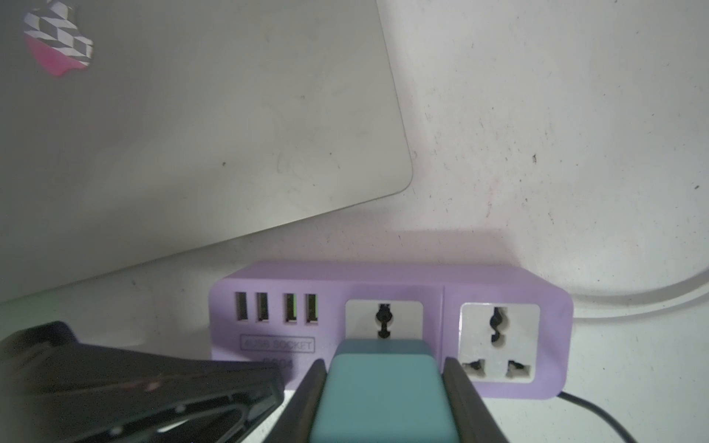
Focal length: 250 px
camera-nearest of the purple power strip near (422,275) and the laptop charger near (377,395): laptop charger
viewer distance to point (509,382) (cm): 10.5
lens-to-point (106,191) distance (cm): 12.7
